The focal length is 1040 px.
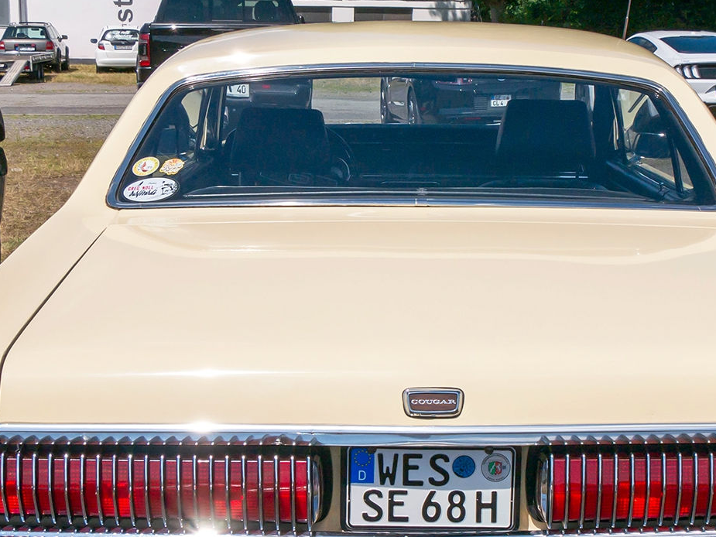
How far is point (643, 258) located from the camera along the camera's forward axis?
2.54 m

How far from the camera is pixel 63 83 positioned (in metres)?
27.0

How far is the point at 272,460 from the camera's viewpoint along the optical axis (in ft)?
6.58

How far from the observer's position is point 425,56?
313 centimetres

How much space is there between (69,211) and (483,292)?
1.30 metres

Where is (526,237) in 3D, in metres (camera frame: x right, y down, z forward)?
(0.44, -0.08, 2.71)

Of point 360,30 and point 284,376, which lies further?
point 360,30

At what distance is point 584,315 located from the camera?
7.05 ft

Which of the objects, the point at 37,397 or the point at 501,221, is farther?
the point at 501,221

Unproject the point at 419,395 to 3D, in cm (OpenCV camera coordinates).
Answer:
(12, 24, 193)

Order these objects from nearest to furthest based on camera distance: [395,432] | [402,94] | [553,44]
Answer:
[395,432], [553,44], [402,94]

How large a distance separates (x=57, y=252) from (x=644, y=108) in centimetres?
198

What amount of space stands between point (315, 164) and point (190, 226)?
0.51 m

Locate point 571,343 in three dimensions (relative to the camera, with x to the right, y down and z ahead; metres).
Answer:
(0.42, 0.15, 2.01)

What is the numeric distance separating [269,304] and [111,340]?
1.10 feet

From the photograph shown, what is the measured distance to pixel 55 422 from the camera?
6.53ft

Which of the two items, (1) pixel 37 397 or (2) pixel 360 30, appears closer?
(1) pixel 37 397

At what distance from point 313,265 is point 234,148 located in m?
0.88

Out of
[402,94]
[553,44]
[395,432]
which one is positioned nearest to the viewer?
[395,432]

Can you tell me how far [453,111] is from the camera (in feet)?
13.0

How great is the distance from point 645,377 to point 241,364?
770 millimetres

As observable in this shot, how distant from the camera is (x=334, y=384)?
1.94 meters

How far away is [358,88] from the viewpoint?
3927mm
